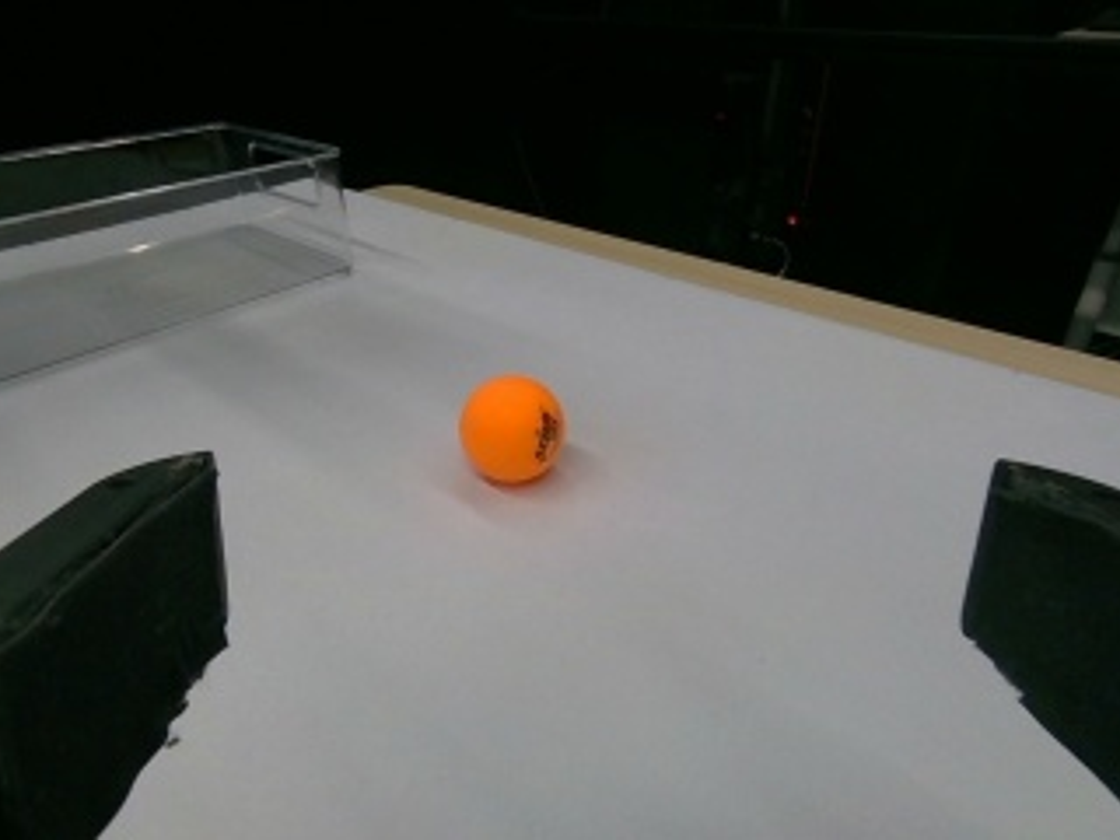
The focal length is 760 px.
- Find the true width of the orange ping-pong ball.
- 1.5 inches
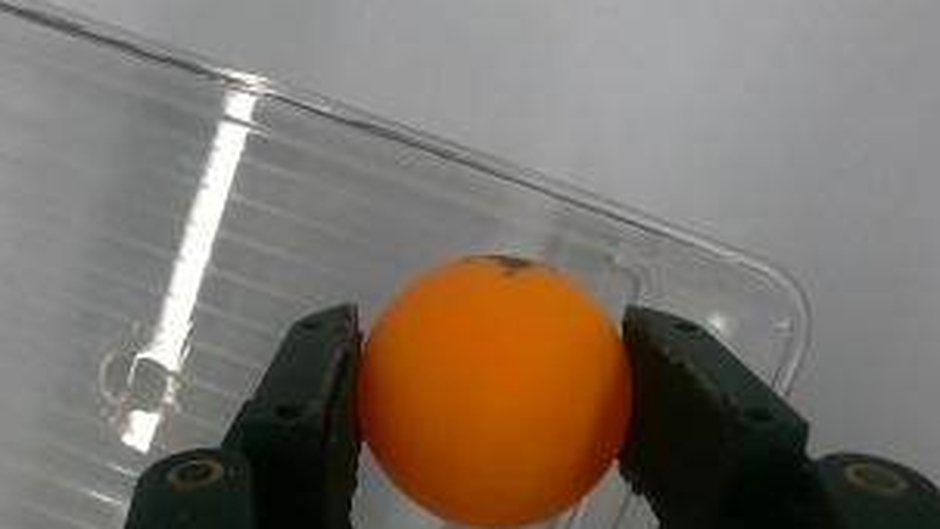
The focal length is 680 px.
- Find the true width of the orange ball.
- 1.3 inches
